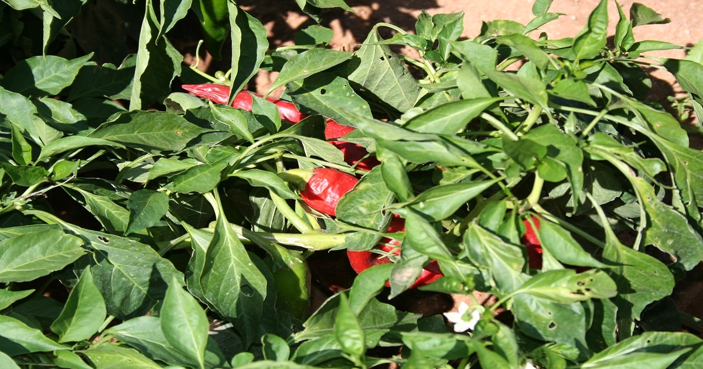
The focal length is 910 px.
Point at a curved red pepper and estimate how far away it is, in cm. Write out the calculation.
Pixel: (291, 117)
Edges: (181, 85), (379, 162)
Size in pixels = sqrt((379 - 181)^2 + (162 - 85)^2) = 212 px
Physical size: about 18.5 cm
Distance = focal length * physical size / size in pixels = 910 * 18.5 / 212 = 79.4 cm
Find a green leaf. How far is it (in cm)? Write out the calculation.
Pixel: (232, 281)
Edges: (220, 214), (251, 341)
Size in pixels = sqrt((251 - 220)^2 + (341 - 214)^2) = 131 px
Physical size: about 9.3 cm
Distance = focal length * physical size / size in pixels = 910 * 9.3 / 131 = 64.6 cm
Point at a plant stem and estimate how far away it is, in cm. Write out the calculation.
Pixel: (289, 214)
Edges: (268, 190), (309, 232)
Size in pixels = sqrt((309 - 268)^2 + (232 - 190)^2) = 59 px
Physical size: about 4.5 cm
Distance = focal length * physical size / size in pixels = 910 * 4.5 / 59 = 69.4 cm
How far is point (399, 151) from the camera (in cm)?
54.9
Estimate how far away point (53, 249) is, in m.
0.620
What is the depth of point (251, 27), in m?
0.750
